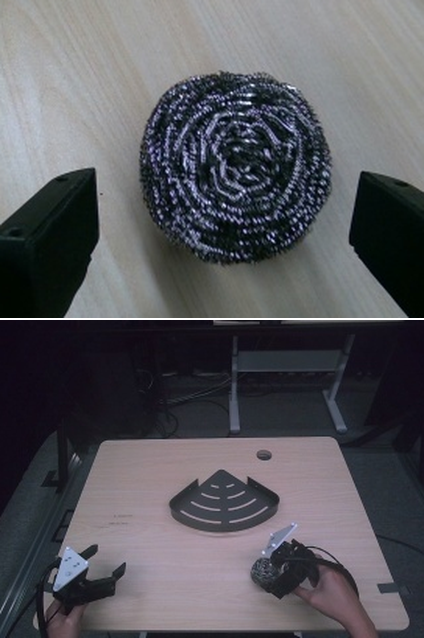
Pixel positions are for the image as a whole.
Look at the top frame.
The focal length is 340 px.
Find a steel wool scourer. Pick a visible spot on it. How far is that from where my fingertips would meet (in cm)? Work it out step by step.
Where the fingertips would meet: at (217, 181), depth ≈ 11.2 cm
Steel wool scourer: at (236, 167), depth ≈ 10.2 cm
Ahead = object depth - fingertip depth = 10.2 - 11.2 = -1.0 cm
Right of the fingertips ≈ 0.5 cm
Down from the fingertips ≈ -0.5 cm
Distance = √(ahead² + right² + down²) = √((-1.0)² + 0.5² + (-0.5)²) = 1.2 cm
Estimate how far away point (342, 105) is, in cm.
13.6
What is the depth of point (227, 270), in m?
0.128
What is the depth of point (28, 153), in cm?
13.4
